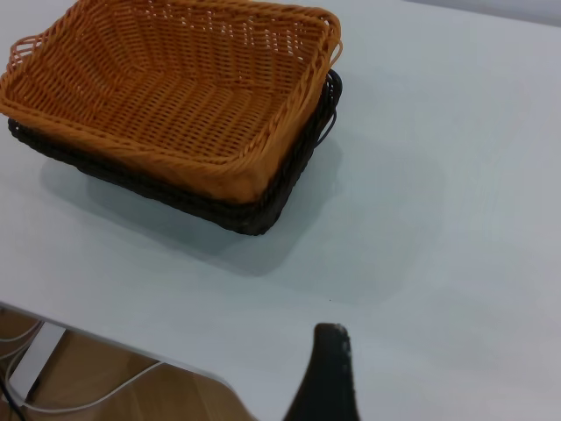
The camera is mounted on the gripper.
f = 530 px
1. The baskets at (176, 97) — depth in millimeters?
612
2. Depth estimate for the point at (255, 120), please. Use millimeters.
586
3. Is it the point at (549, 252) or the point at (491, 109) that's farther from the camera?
point at (491, 109)
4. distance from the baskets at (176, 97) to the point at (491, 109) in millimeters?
353
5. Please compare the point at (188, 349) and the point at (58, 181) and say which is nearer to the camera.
point at (188, 349)
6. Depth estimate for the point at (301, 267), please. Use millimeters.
510
